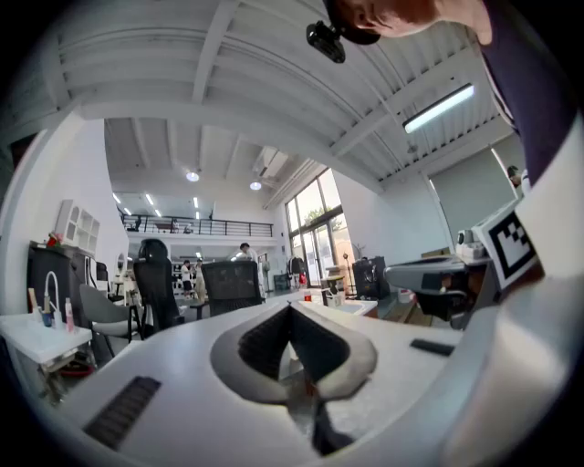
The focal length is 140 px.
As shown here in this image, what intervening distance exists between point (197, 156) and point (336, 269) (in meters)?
6.764

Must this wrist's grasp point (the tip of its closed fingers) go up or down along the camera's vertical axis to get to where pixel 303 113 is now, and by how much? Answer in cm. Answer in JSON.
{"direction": "up", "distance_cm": 152.4}

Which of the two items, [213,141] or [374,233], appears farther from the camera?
[213,141]

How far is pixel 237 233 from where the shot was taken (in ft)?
20.307

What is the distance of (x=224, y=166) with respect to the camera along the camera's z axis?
17.943 feet

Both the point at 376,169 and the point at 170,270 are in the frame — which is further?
the point at 376,169

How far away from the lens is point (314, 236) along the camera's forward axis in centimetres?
535.2

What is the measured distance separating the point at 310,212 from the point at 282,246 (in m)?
2.296

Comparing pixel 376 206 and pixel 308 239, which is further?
pixel 308 239

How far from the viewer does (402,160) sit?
2.249 m

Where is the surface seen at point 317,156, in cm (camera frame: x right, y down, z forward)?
(36.4, -110.2, 179.1)

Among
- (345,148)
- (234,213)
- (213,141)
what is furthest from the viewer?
(234,213)

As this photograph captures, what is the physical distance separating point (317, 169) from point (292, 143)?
3864 mm

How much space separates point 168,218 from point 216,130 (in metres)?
3.937

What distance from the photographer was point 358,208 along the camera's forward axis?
11.702 ft

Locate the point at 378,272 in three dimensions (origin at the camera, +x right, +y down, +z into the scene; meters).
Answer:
(1.720, 0.767, 2.418)

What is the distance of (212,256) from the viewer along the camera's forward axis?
5.457 m

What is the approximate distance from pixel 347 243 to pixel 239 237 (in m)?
4.467

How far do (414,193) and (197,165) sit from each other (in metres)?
7.638

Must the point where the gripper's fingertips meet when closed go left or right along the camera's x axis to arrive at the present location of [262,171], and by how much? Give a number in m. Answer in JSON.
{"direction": "left", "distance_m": 1.132}

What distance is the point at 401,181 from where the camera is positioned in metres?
2.566

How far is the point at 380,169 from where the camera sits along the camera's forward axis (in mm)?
2545

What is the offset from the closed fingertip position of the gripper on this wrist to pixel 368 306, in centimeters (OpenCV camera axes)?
(63.4, 55.4, 87.9)

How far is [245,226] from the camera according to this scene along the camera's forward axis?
6.482 m

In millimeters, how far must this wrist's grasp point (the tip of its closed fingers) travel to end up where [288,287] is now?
5996

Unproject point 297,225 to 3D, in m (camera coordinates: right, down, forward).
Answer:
(0.294, -0.364, 6.252)

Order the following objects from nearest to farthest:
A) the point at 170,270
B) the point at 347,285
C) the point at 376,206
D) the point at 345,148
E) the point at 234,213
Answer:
the point at 170,270 < the point at 345,148 < the point at 376,206 < the point at 347,285 < the point at 234,213
